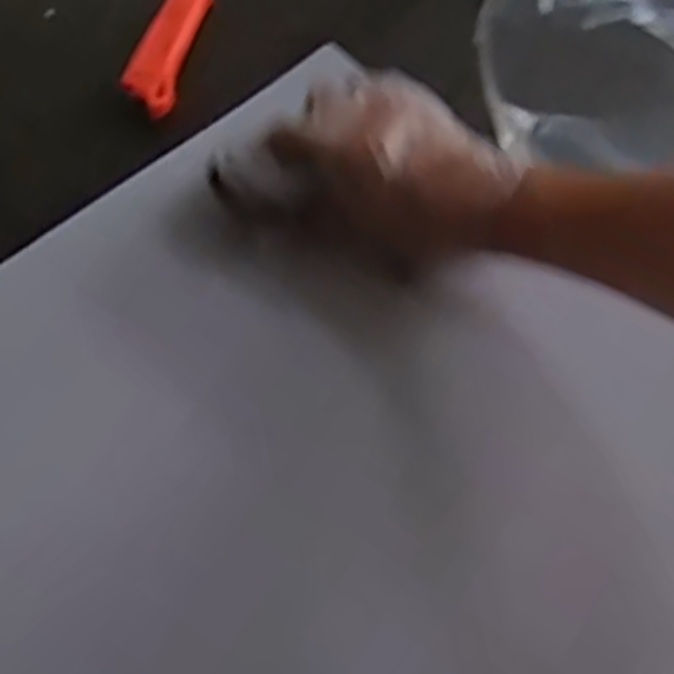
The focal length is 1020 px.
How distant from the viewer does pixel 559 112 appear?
2.249 ft

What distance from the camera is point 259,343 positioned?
552 millimetres

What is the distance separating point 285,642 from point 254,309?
0.569 feet

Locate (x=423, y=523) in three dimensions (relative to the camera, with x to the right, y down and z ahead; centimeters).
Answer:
(4.4, 9.5, 52.3)

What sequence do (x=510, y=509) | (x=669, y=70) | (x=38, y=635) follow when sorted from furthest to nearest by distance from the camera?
(x=669, y=70)
(x=510, y=509)
(x=38, y=635)

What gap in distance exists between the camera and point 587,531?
1.669 feet

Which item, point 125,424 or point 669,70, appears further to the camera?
point 669,70

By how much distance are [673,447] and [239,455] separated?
0.219 metres

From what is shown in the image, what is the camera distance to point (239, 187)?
0.560m

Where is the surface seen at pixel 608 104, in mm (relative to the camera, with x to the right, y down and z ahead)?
(182, -156, 686)

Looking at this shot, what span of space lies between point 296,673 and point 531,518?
0.138m

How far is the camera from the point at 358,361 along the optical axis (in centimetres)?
55.0

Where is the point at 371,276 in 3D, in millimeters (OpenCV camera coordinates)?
(19, -33, 557)

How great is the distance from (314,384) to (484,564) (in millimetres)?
128

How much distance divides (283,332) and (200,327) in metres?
0.045

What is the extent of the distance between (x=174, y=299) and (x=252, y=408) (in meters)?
0.073

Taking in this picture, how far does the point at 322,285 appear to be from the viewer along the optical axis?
55.7cm

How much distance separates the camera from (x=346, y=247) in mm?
557

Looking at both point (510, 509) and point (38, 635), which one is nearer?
point (38, 635)

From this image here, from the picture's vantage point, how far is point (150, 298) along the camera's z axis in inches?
21.79

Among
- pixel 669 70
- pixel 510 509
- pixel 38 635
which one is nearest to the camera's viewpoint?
pixel 38 635

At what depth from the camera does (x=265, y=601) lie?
0.505m

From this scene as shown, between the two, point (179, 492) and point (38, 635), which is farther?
point (179, 492)
